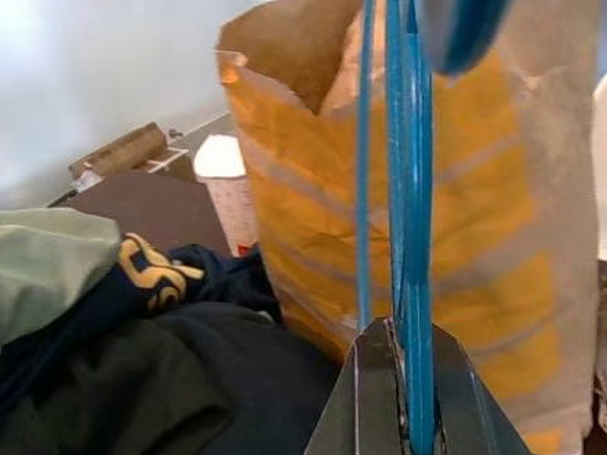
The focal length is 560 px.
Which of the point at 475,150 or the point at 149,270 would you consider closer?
the point at 475,150

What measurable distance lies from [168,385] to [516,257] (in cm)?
15.8

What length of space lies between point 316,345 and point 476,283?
0.389 ft

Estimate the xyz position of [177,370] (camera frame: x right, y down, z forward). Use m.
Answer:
(-0.055, 0.063, 0.249)

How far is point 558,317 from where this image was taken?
247 mm

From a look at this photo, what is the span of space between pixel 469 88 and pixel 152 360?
176mm

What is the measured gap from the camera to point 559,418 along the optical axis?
0.27m

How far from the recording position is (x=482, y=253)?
0.735ft

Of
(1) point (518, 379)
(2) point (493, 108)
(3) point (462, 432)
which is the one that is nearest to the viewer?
(3) point (462, 432)

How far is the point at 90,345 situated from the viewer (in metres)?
0.27

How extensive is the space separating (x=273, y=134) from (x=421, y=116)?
174 millimetres

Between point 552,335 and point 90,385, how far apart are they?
20.5cm

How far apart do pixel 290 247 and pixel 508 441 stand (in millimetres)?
218

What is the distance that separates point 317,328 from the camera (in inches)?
12.49

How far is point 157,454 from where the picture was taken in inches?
8.92

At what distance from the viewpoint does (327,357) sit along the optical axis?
31.4 cm

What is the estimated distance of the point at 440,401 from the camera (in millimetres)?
72

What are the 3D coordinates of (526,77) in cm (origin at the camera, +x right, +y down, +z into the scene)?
(8.2, -5.5, 20.3)

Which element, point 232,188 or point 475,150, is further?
point 232,188

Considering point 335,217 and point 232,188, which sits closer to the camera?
point 335,217

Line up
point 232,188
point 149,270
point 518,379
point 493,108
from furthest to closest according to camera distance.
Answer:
point 232,188 → point 149,270 → point 518,379 → point 493,108

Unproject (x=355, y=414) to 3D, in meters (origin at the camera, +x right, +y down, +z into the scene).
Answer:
(0.007, 0.025, 0.074)

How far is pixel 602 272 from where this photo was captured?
28.0 centimetres
